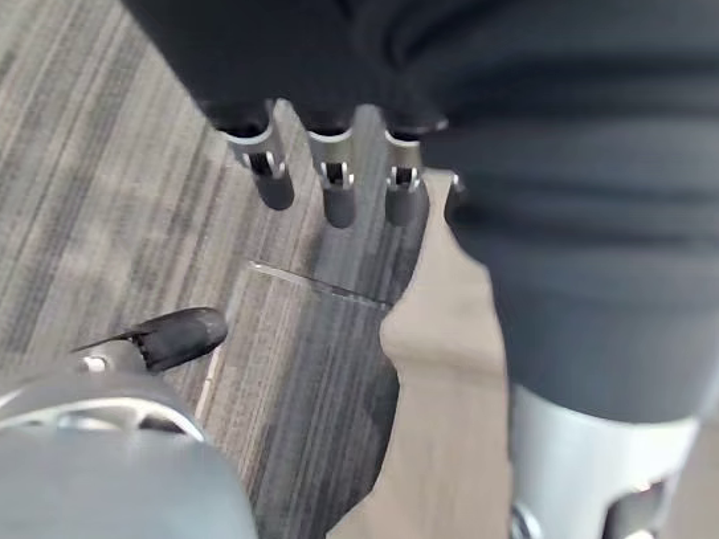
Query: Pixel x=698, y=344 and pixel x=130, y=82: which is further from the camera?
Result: Pixel x=130, y=82.
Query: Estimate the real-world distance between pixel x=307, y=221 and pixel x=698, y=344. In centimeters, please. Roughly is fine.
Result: 60 cm.
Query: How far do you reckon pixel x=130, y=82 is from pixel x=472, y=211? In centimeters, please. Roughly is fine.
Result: 63 cm.
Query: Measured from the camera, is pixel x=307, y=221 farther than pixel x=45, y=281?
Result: Yes.
